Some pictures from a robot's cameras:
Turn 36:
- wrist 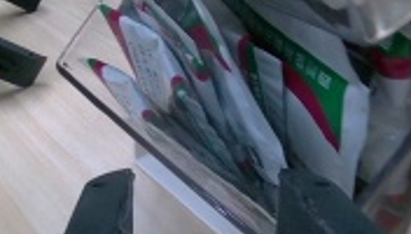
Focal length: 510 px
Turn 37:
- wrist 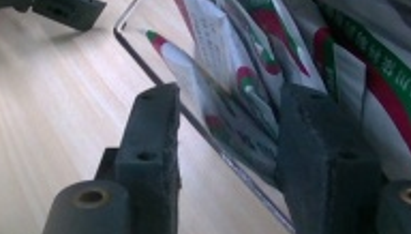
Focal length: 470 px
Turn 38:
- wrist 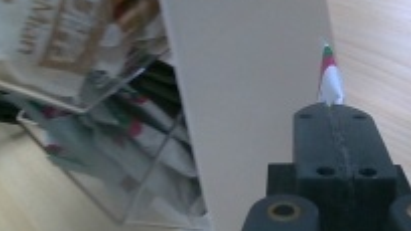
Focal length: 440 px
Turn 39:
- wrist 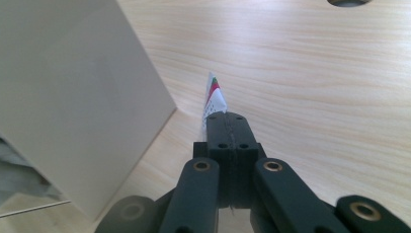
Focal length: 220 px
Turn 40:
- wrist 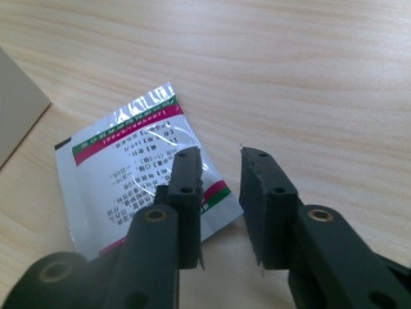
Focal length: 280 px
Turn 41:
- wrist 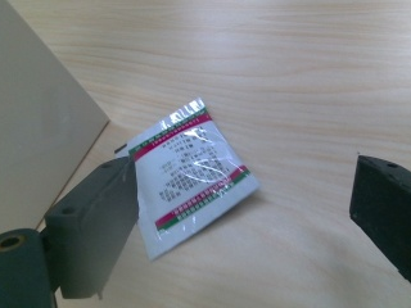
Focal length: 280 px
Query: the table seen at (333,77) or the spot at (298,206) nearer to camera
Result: The spot at (298,206)
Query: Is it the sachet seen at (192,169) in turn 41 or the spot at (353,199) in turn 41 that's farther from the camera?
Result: The sachet seen at (192,169) in turn 41
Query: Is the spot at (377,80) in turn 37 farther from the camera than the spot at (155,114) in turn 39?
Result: No
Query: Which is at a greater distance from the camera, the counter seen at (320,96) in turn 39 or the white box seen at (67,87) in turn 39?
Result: The counter
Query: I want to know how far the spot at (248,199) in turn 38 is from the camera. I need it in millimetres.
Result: 244 mm
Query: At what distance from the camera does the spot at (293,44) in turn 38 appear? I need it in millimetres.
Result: 221 mm
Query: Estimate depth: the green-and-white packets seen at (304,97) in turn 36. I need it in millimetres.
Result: 138 mm
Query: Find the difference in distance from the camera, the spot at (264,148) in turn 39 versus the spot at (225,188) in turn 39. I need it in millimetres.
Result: 93 mm
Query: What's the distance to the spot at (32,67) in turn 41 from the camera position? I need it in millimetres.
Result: 156 mm
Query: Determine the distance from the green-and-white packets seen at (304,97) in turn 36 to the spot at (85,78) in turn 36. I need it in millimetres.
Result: 86 mm
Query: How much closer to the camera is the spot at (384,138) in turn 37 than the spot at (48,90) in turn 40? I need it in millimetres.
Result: 66 mm
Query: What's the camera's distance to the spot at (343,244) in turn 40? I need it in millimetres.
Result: 60 mm
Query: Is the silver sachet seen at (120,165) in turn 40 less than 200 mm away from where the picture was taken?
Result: Yes
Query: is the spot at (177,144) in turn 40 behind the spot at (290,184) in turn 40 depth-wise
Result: Yes
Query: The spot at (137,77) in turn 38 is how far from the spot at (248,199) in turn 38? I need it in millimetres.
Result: 93 mm
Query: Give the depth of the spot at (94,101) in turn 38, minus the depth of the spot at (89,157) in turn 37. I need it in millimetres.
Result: -61 mm
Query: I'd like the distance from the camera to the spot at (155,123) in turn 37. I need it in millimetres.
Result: 89 mm
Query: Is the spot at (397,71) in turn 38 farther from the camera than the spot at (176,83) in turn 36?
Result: Yes
